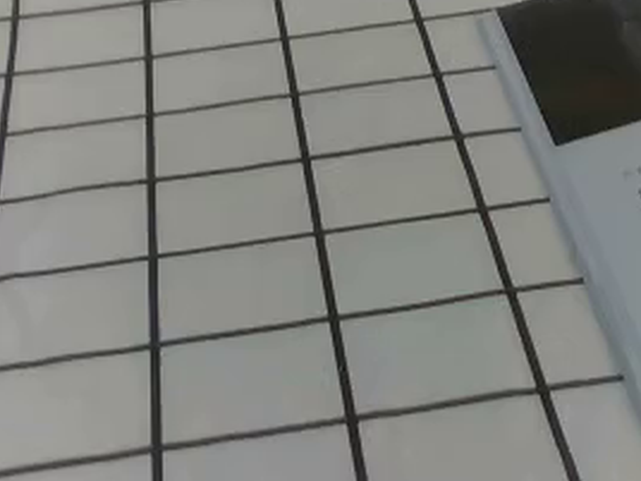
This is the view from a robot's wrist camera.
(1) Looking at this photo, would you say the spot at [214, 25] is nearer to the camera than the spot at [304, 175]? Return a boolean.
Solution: False
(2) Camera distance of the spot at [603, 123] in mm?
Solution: 445
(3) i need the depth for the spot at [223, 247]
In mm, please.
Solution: 430
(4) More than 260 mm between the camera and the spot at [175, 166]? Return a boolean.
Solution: True
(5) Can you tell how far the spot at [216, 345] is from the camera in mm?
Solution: 395
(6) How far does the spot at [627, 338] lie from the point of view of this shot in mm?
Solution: 373
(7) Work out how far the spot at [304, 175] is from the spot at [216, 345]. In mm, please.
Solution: 80
